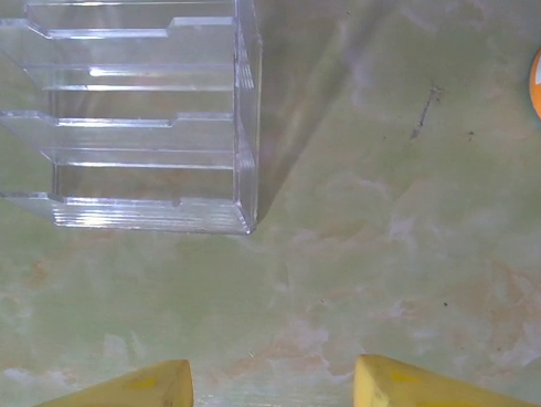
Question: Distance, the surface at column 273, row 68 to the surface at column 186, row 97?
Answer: Close to 1.8 inches.

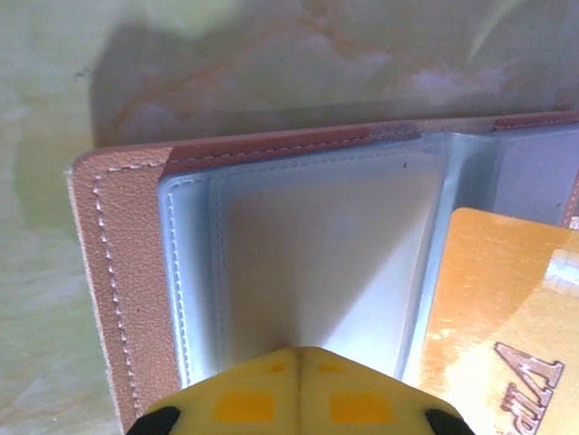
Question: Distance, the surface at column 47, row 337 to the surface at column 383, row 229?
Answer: Close to 2.8 inches.

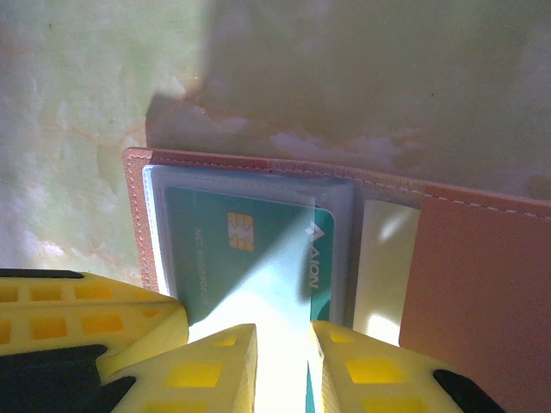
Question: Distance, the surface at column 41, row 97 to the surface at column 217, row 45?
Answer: Close to 3.8 inches.

